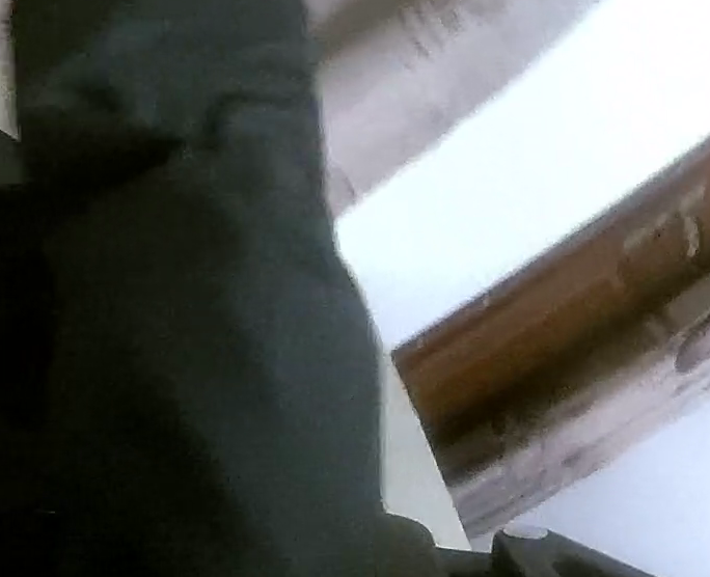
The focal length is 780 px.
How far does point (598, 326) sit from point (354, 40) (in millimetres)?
1096

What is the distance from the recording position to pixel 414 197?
37.02 inches

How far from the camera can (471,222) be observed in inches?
41.56

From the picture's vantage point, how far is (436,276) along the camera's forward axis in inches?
45.19

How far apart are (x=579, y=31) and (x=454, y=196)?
10.72 inches

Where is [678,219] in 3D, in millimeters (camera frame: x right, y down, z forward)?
(564, -119, 1262)

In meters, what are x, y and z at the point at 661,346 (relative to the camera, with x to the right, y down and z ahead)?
(0.652, 0.115, 1.551)

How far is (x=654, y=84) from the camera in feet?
3.13

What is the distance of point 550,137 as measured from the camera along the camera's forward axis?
0.96 m

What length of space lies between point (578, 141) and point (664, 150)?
22.3 centimetres

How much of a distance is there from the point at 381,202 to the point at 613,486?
4.416ft

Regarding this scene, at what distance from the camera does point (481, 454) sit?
5.625 feet

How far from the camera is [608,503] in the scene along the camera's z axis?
1912 millimetres

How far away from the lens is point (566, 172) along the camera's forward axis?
105.3 cm

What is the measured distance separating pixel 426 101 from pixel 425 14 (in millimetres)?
167

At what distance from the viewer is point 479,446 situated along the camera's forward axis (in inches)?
67.74

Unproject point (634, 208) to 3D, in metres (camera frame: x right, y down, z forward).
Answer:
(0.468, -0.133, 1.231)

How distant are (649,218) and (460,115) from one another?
0.59 m
